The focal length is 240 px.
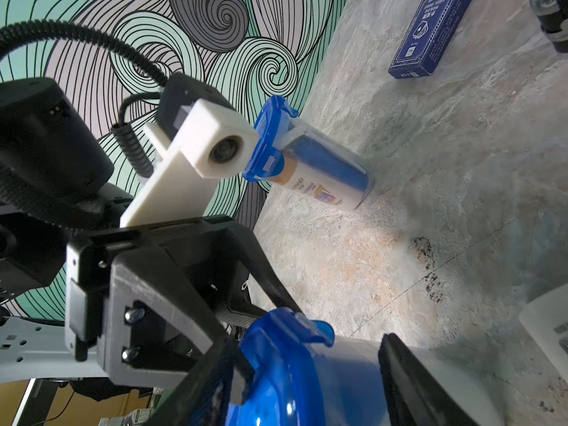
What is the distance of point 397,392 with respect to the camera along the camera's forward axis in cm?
8.0

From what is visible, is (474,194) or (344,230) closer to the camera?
(474,194)

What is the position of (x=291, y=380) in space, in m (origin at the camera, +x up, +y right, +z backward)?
(-0.062, 0.004, -0.095)

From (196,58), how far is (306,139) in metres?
0.441

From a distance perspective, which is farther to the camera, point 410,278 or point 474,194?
point 410,278

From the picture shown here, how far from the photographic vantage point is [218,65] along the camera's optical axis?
1.847 feet

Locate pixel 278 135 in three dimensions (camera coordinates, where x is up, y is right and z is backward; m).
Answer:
(0.071, -0.004, -0.236)

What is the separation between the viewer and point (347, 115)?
0.394 metres

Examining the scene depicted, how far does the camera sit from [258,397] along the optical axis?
0.100 meters

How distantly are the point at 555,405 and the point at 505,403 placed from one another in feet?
0.076

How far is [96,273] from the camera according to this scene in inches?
5.09

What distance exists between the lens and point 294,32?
581 millimetres

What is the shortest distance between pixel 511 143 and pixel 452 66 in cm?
11.5

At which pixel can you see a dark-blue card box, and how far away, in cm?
(427, 33), 25.4 cm

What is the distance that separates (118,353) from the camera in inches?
4.97

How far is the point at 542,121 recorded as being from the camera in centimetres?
15.4

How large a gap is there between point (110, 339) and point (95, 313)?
0.015 m

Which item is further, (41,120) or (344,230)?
(344,230)
